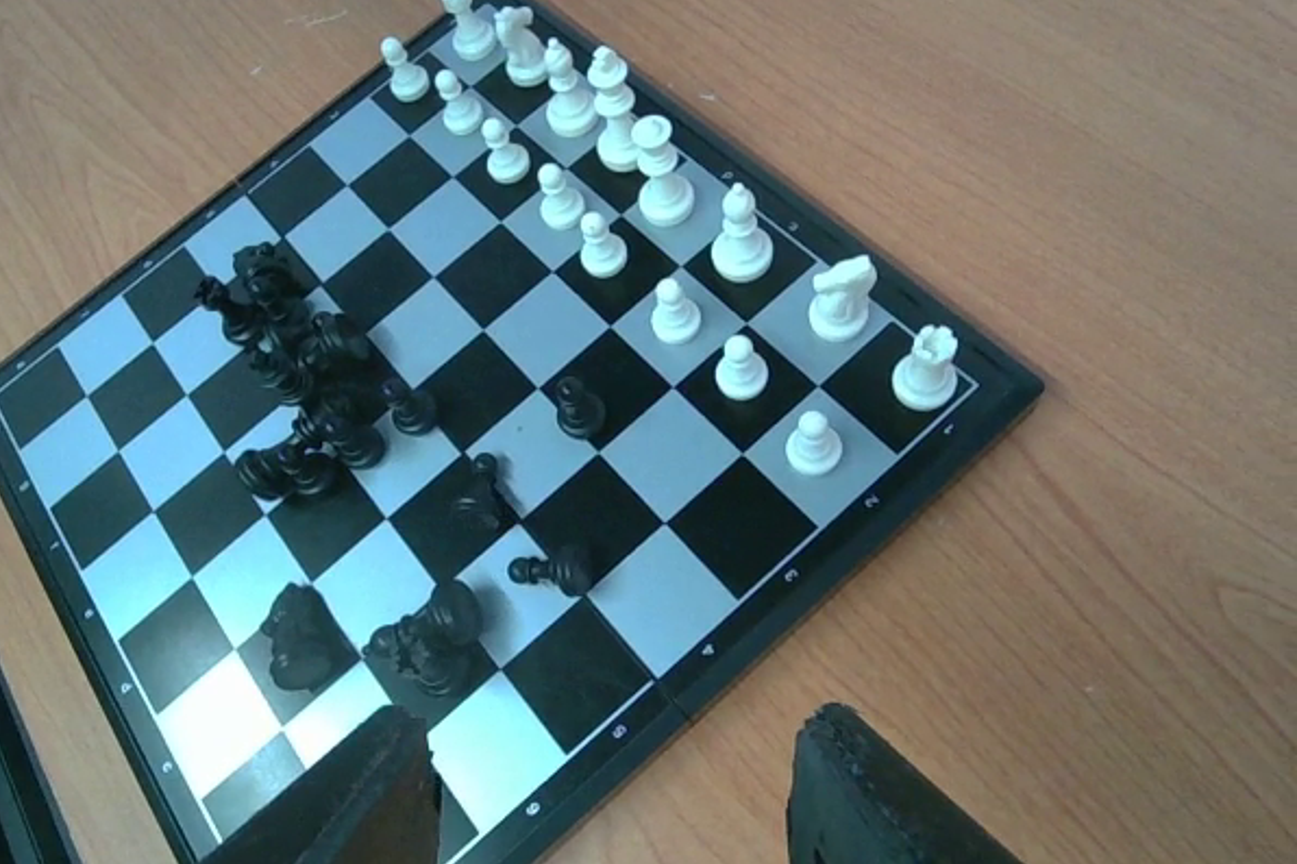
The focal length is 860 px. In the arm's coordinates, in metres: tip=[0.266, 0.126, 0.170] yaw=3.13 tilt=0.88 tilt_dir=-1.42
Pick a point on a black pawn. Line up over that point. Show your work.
Black pawn: at (579, 405)
Going straight down, the gripper lands at: (719, 793)
Offset right in the image ≈ -0.037 m
Offset up in the image ≈ 0.112 m
Image right, in the arm's axes = (cos(yaw), sin(yaw)) = (cos(3.13), sin(3.13)) = (-1.000, 0.012)
Image up, in the arm's axes = (-sin(yaw), cos(yaw)) = (-0.012, -1.000)
Move = offset right × image right + offset up × image up = -0.037 × (-1.000, 0.012) + 0.112 × (-0.012, -1.000) = (0.036, -0.112) m
New position = tip + move = (0.266, 0.126) + (0.036, -0.112) = (0.302, 0.014) m
Length of the move = √(0.036² + (-0.112)²) = 0.118 m
Lined up before the move (within 0.02 m)? 0.118 ≥ 0.02, so no
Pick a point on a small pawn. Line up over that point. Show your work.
Small pawn: at (410, 81)
Going straight down, the gripper lands at: (719, 793)
Offset right in the image ≈ -0.110 m
Offset up in the image ≈ 0.261 m
Image right, in the arm's axes = (cos(yaw), sin(yaw)) = (cos(3.13), sin(3.13)) = (-1.000, 0.012)
Image up, in the arm's axes = (-sin(yaw), cos(yaw)) = (-0.012, -1.000)
Move = offset right × image right + offset up × image up = -0.110 × (-1.000, 0.012) + 0.261 × (-0.012, -1.000) = (0.107, -0.262) m
New position = tip + move = (0.266, 0.126) + (0.107, -0.262) = (0.373, -0.136) m
Length of the move = √(0.107² + (-0.262)²) = 0.283 m
Lined up before the move (within 0.02 m)? 0.283 ≥ 0.02, so no
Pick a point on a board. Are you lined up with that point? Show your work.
Board: at (114, 427)
Going straight down, the gripper lands at: (719, 793)
Offset right in the image ≈ -0.215 m
Offset up in the image ≈ 0.122 m
Image right, in the arm's axes = (cos(yaw), sin(yaw)) = (cos(3.13), sin(3.13)) = (-1.000, 0.012)
Image up, in the arm's axes = (-sin(yaw), cos(yaw)) = (-0.012, -1.000)
Move = offset right × image right + offset up × image up = -0.215 × (-1.000, 0.012) + 0.122 × (-0.012, -1.000) = (0.214, -0.125) m
New position = tip + move = (0.266, 0.126) + (0.214, -0.125) = (0.480, 0.001) m
Length of the move = √(0.214² + (-0.125)²) = 0.248 m
Lined up (within 0.02 m)? 0.248 ≥ 0.02, so no
